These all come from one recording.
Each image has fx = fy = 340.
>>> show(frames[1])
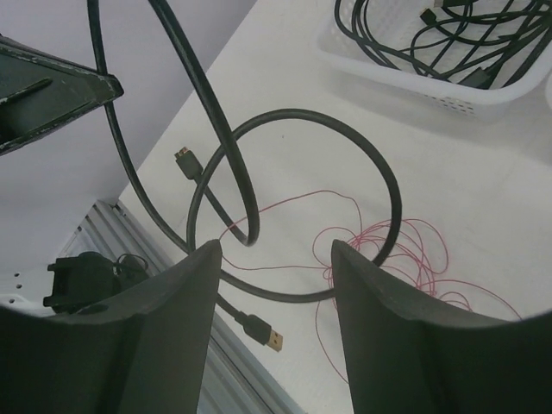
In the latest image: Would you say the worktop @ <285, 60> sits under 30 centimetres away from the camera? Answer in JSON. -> {"result": false}
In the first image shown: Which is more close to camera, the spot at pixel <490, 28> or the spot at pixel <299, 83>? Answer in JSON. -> {"result": "spot at pixel <490, 28>"}
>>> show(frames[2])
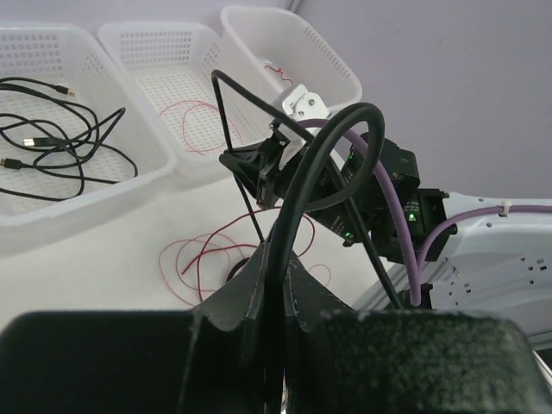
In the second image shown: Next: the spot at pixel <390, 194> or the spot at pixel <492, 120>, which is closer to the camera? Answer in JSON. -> {"result": "spot at pixel <390, 194>"}
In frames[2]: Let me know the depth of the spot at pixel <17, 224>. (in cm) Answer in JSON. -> {"result_cm": 39.7}
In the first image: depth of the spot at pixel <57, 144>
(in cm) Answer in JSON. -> {"result_cm": 65.7}
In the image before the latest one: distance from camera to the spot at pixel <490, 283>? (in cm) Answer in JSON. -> {"result_cm": 34.3}
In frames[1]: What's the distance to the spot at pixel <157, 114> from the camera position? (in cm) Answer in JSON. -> {"result_cm": 76.8}
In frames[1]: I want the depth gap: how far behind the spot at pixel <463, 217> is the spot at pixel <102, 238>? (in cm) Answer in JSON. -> {"result_cm": 31.8}
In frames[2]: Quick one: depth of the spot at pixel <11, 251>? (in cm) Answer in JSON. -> {"result_cm": 47.0}
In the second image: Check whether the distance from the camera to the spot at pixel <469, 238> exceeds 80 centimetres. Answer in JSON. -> {"result": false}
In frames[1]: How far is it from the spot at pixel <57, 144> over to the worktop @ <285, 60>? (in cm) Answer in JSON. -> {"result_cm": 47.1}
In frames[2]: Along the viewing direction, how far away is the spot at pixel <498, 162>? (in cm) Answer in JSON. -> {"result_cm": 71.6}
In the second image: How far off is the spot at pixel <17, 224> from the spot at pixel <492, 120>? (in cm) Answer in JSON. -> {"result_cm": 83.8}
